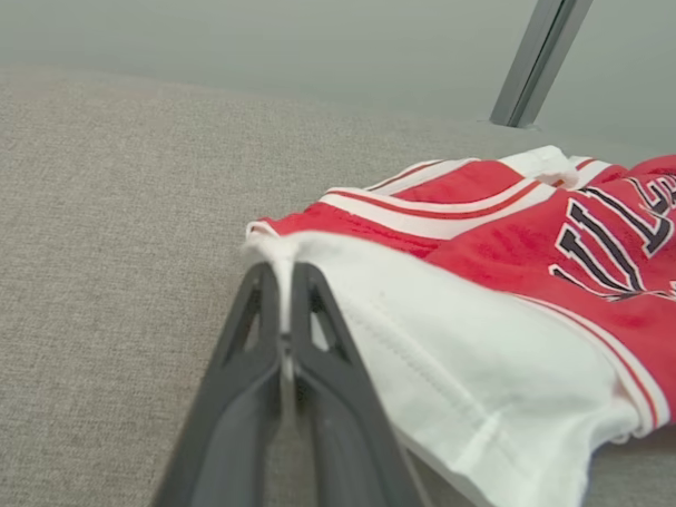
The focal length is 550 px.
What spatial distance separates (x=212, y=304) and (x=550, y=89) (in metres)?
0.668

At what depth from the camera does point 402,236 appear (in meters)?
0.259

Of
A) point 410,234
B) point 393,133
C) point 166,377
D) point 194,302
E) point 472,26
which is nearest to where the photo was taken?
point 166,377

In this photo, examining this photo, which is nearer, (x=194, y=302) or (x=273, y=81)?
(x=194, y=302)

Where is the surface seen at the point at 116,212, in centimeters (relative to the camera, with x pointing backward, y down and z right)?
(-27.2, -2.1, -11.3)

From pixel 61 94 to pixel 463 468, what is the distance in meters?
0.370

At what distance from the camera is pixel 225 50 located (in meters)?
0.681

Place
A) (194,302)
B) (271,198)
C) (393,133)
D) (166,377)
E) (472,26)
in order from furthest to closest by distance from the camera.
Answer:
(472,26) → (393,133) → (271,198) → (194,302) → (166,377)

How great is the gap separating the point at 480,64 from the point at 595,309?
55.7 cm

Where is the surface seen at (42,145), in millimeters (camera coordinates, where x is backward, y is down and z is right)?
(-312, -64, -175)

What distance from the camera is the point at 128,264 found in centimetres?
24.5

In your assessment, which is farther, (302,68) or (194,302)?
(302,68)

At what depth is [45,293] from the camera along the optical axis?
22.5cm

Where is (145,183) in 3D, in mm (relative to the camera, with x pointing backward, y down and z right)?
(-296, -39, -107)

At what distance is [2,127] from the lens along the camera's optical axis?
32.3cm

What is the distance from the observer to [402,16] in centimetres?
66.7

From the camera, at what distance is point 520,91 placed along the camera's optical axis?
0.747 meters

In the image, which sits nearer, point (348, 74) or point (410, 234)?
point (410, 234)

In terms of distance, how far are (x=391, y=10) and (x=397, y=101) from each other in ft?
0.397

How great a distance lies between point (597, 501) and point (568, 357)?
0.089m

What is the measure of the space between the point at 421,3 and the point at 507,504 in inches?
25.21

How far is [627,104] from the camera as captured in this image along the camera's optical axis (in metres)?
0.767

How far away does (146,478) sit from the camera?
0.584 ft
